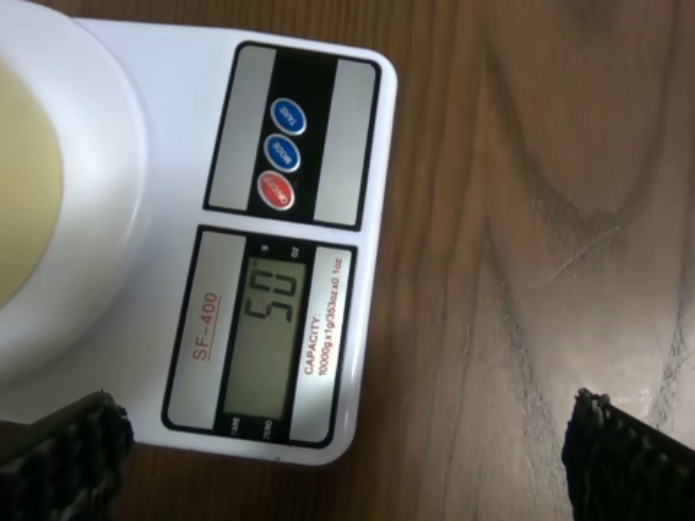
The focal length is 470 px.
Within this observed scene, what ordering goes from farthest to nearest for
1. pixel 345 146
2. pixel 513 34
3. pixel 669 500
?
pixel 513 34, pixel 345 146, pixel 669 500

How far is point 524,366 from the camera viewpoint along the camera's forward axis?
167 millimetres

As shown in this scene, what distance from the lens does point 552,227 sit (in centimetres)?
17.6

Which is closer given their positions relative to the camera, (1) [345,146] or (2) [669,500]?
(2) [669,500]

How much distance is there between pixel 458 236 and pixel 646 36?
11.7cm

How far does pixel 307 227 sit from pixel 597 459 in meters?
0.110

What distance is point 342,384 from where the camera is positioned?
0.156 meters

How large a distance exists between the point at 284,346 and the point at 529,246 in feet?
0.318

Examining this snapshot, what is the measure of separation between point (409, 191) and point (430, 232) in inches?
0.72

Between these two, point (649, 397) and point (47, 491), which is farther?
point (649, 397)

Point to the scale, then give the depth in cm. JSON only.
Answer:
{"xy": [159, 172], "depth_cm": 16.8}

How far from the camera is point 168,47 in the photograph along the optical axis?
7.04 inches

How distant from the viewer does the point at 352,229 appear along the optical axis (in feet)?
0.545

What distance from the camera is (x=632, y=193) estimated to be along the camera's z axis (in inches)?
6.97

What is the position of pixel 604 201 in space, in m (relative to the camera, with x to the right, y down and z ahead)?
(0.098, -0.022, 0.177)

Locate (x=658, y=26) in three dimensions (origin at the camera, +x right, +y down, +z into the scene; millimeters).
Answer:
(128, -97, 191)

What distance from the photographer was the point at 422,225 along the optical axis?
0.180 metres

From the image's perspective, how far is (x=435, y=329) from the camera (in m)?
0.172
